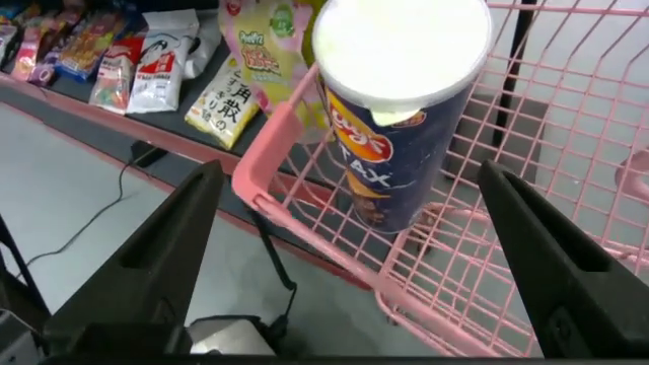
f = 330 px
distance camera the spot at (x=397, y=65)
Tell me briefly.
Its depth is about 12.1 centimetres.
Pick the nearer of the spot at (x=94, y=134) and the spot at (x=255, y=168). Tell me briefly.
That would be the spot at (x=255, y=168).
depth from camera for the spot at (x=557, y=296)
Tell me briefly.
About 8.0 centimetres from the camera.
